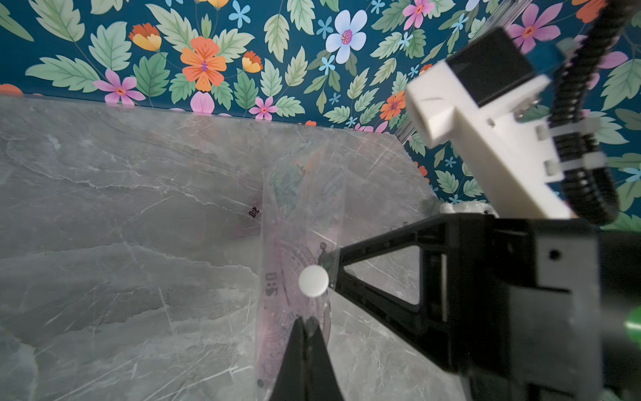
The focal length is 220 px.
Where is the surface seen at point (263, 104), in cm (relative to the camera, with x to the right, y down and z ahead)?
(-9.9, -19.5, 48.2)

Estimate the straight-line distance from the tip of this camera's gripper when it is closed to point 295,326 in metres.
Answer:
0.01

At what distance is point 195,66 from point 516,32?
2.210 feet

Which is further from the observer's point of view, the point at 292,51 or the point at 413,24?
the point at 413,24

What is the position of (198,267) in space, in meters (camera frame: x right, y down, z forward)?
(-0.138, 0.076, 0.278)

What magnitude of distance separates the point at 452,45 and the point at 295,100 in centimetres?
40.6

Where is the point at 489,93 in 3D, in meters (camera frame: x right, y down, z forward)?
(0.086, -0.048, 0.106)

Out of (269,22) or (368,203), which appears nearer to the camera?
(269,22)

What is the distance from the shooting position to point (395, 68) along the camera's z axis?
535 millimetres

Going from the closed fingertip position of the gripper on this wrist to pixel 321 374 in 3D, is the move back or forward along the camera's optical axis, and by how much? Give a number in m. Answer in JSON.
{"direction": "back", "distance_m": 0.031}

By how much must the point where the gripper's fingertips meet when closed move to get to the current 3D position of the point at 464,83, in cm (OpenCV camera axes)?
(7.6, -10.5, 1.4)

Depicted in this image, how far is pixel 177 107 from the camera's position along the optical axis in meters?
0.42

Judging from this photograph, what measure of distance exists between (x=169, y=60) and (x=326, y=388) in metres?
0.46

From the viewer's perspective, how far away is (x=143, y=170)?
1.037 ft

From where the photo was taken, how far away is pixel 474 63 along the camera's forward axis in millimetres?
110

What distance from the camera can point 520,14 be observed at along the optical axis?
482mm

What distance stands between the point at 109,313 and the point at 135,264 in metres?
0.05

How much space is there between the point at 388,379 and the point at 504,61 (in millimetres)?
342

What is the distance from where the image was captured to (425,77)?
0.12 m

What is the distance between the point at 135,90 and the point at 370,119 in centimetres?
53.9

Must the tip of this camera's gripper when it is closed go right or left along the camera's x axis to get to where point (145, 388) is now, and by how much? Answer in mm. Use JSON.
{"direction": "left", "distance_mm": 152}

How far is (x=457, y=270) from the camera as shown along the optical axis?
10.2cm

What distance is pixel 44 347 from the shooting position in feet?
0.64

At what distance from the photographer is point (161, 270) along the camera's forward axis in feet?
0.85

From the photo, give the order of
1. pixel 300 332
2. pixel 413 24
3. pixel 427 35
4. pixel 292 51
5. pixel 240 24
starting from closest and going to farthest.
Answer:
pixel 300 332
pixel 240 24
pixel 292 51
pixel 413 24
pixel 427 35

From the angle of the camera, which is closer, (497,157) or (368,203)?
(497,157)

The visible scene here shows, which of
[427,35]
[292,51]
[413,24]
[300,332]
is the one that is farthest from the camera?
[427,35]
